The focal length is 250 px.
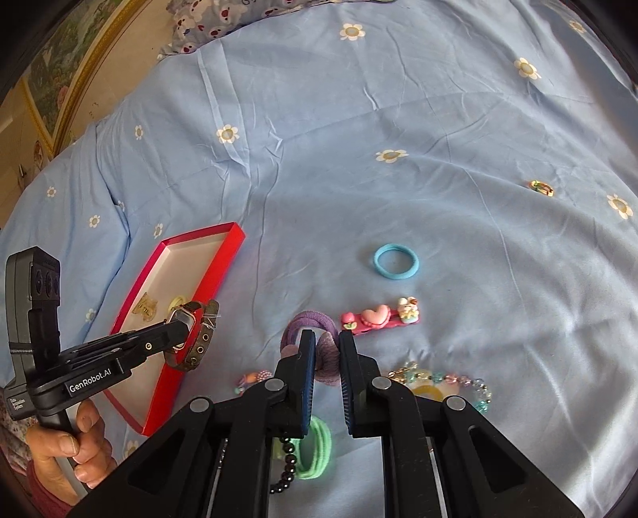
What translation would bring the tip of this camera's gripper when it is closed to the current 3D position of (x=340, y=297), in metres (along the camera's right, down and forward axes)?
(0.013, -0.016, 0.081)

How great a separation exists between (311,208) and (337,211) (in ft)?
0.128

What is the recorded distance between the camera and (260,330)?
22.1 centimetres

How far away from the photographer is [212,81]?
1.190 ft

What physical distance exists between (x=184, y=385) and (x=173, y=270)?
0.699 feet

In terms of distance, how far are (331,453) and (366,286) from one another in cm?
13.3

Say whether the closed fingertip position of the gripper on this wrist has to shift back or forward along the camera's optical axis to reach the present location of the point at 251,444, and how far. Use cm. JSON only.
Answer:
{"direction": "back", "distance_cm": 8.2}

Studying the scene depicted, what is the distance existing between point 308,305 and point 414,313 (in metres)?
0.094

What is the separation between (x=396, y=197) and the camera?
9.51 inches

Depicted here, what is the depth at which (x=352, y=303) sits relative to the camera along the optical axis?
0.655ft

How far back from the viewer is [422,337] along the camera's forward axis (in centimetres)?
15.8

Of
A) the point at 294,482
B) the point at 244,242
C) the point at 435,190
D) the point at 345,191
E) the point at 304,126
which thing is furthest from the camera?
the point at 304,126

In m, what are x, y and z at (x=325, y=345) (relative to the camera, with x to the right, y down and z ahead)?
(0.000, 0.036, 0.118)

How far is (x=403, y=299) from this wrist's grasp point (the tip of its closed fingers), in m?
0.075

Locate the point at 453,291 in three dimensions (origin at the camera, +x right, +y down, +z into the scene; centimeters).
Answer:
(9.7, 1.3, 16.6)

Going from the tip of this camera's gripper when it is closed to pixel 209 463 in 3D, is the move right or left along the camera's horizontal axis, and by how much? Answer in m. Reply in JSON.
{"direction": "left", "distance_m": 0.033}

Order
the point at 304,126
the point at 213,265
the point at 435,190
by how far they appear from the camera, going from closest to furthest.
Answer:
the point at 435,190
the point at 213,265
the point at 304,126

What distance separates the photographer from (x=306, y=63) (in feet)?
1.106

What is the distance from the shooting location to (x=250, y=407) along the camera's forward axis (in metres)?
0.061

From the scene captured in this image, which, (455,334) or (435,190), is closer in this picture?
(455,334)

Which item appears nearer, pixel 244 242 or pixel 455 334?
pixel 455 334

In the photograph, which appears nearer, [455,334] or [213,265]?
[455,334]

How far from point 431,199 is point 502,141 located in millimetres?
177

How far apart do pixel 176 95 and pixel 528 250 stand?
26.36 inches

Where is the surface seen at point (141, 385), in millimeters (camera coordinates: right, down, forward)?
(-236, 144, 227)

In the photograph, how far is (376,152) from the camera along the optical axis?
32.8 cm

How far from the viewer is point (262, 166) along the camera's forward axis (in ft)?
1.405
